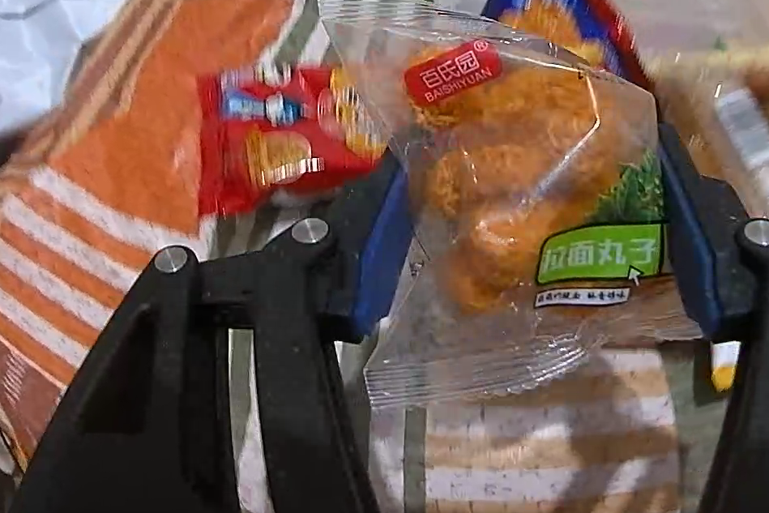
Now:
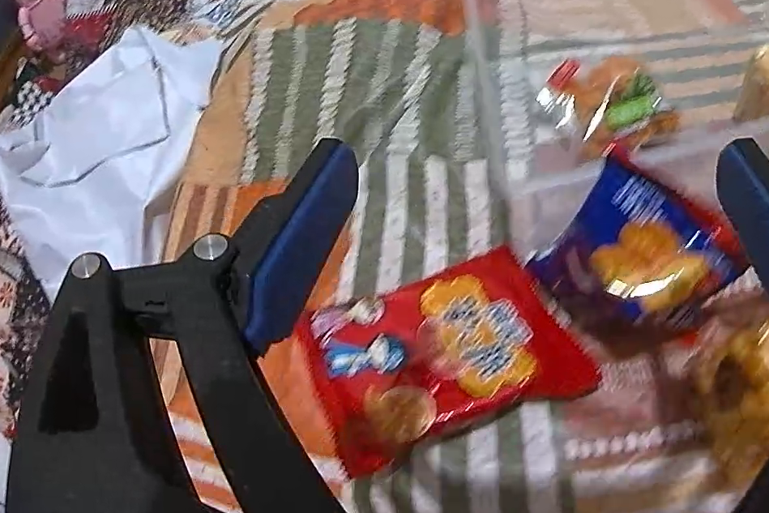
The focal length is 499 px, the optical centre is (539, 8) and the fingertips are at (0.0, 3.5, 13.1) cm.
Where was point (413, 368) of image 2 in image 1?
[304, 125]
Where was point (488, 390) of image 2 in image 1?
[372, 153]
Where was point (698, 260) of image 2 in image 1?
[594, 46]
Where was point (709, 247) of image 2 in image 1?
[606, 40]
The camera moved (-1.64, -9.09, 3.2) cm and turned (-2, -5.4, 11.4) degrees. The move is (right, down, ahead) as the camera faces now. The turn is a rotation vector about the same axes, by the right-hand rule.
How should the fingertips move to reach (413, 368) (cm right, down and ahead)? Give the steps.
Same point in image 1: (304, 125)
Lens distortion: too large to triangulate
Estimated depth: about 15.9 cm
Right of the camera: about -5.1 cm
Down from the camera: about 14.6 cm
From the fingertips = (right, down, depth) - fingertips = (-5.1, 14.6, 15.9) - (0.0, 3.5, 13.1) = (-5.1, 11.1, 2.8) cm
Would the fingertips close on that exact spot? no
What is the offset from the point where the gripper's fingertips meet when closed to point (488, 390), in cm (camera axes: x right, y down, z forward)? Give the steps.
Same point in image 1: (372, 153)
Lens distortion: too large to triangulate
Estimated depth: about 15.3 cm
Right of the camera: about -2.0 cm
Down from the camera: about 15.0 cm
From the fingertips = (right, down, depth) - fingertips = (-2.0, 15.0, 15.3) - (0.0, 3.5, 13.1) = (-2.0, 11.5, 2.2) cm
Would the fingertips close on that exact spot? no
